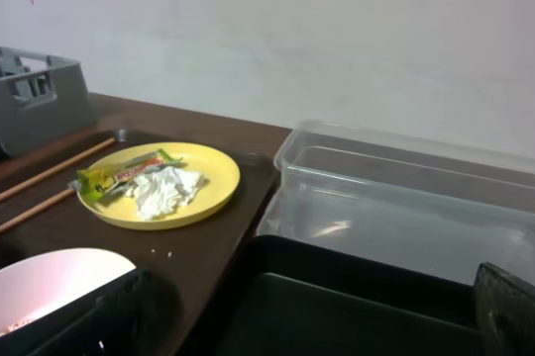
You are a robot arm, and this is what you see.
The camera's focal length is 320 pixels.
> How far apart are the jaw tips and the black tray located at column 351, row 307?
21.0cm.
